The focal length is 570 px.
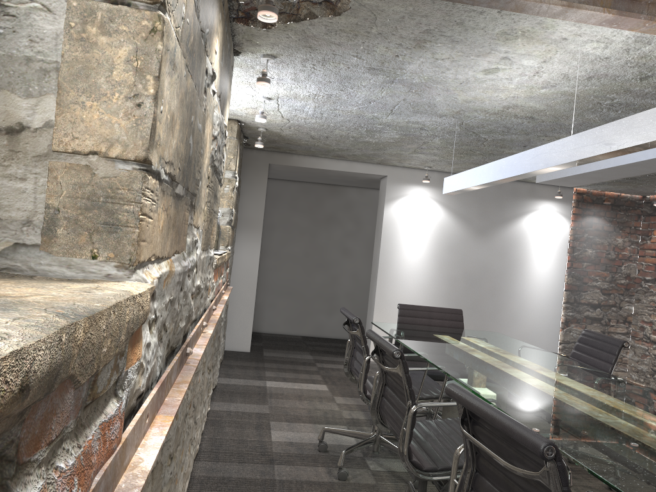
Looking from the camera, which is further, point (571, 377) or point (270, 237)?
point (270, 237)

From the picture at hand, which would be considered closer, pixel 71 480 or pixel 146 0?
pixel 71 480

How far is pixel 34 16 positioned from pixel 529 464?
132 centimetres

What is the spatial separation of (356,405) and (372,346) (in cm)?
186

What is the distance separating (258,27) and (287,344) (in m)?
4.66

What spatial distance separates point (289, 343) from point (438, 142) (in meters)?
3.20

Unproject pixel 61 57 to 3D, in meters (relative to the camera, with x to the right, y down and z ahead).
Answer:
(-0.46, -0.32, 0.98)

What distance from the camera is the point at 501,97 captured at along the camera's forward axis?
3.31m

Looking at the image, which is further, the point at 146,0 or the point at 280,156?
the point at 280,156

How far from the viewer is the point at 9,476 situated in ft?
1.66

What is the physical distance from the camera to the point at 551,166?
8.19 feet

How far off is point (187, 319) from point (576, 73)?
7.27 feet

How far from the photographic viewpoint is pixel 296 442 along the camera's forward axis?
11.1 ft

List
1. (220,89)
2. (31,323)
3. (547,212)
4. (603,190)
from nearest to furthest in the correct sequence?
(31,323)
(220,89)
(603,190)
(547,212)

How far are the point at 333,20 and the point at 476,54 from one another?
0.72m

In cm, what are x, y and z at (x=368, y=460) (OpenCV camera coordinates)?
(23, 121, 321)

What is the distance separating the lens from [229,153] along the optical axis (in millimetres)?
4617

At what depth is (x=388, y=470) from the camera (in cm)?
310

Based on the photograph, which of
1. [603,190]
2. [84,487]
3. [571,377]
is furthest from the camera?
[603,190]

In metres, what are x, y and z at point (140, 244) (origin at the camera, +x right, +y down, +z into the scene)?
(-0.34, 0.00, 1.02)

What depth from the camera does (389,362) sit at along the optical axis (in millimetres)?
2336

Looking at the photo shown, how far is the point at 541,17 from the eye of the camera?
221 cm

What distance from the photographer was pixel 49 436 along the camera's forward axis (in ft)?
1.86
